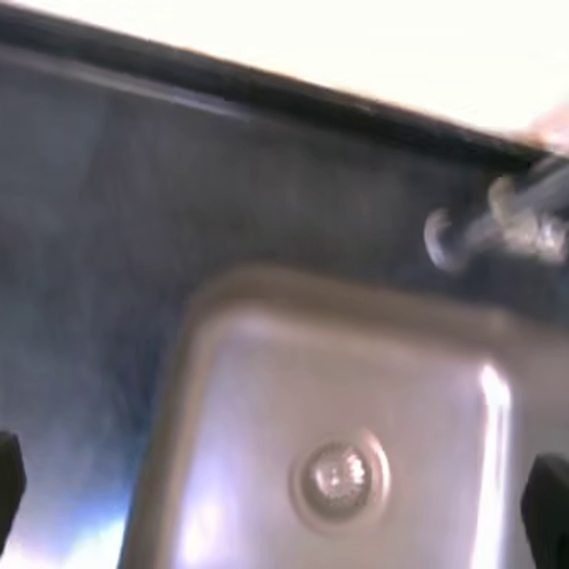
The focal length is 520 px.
1. How far forward until the jaws are level with the round drain at pixel 339,476?
8.8 inches
2. Which vertical way does the arm shift, in its camera's picture, to aim straight at the round drain at pixel 339,476?
Down
3. How far should the hand move laterally to line up with the round drain at pixel 339,476?
Right by 1.9 inches
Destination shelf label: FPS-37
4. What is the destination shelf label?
The destination shelf label is FPS-37.
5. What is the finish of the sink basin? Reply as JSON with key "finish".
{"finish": "shiny metallic"}
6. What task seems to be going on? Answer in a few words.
Working at a kitchen sink
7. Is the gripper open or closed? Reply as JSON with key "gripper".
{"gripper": "open"}
